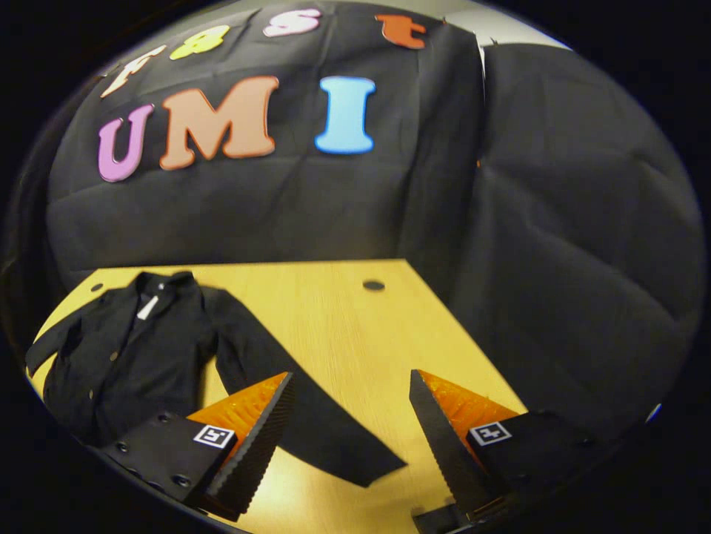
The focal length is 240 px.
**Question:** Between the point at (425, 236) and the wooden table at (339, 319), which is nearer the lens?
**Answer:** the wooden table at (339, 319)

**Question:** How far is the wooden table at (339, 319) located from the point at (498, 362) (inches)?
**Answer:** 24.5 in

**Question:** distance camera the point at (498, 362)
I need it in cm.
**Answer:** 67.3 cm

